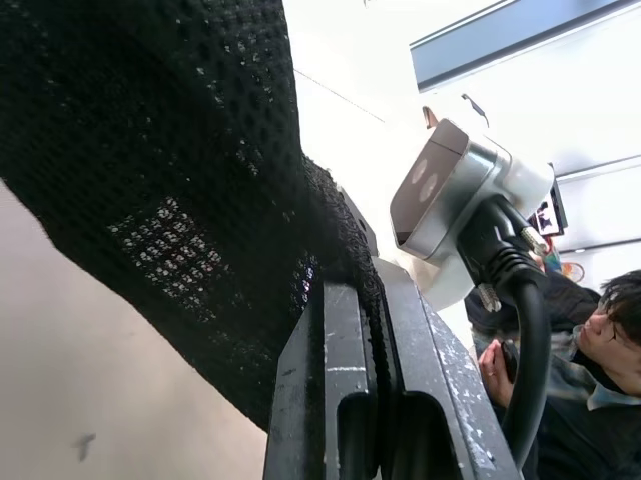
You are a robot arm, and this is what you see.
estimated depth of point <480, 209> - 0.142m
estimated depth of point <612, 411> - 0.867m
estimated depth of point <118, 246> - 0.102m
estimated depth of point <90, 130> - 0.083m
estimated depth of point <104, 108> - 0.080m
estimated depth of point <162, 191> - 0.092m
